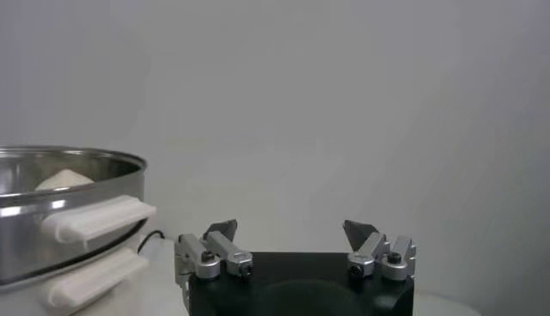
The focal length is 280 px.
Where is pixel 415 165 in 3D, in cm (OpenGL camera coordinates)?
(23.5, -1.0, -47.9)

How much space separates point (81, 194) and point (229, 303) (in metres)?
0.210

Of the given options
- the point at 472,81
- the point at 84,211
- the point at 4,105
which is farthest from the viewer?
the point at 4,105

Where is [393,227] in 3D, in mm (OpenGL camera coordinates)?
(207, -123, -504)

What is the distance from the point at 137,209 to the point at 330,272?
0.220 m

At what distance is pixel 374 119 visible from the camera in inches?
19.13

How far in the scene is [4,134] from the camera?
738mm

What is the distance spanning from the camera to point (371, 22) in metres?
0.468

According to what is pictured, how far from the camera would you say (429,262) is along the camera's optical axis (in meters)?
0.497

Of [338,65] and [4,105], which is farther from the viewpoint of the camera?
[4,105]

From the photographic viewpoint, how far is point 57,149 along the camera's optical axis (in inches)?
17.53

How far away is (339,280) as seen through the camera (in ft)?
0.467

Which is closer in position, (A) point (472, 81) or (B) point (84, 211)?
(B) point (84, 211)

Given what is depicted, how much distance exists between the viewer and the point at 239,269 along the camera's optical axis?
0.141 m

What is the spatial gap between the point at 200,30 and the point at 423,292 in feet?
2.149

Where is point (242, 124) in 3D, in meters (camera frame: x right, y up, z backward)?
(-0.070, 0.068, -0.558)

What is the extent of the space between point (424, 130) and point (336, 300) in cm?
42.1

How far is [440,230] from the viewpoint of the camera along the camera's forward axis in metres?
0.483

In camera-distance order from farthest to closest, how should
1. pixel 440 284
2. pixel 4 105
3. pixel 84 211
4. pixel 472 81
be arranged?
pixel 4 105, pixel 440 284, pixel 472 81, pixel 84 211

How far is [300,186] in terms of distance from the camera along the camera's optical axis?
0.540 meters

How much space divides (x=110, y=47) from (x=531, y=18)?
2.539 feet

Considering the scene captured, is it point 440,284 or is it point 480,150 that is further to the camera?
point 440,284

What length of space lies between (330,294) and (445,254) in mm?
459
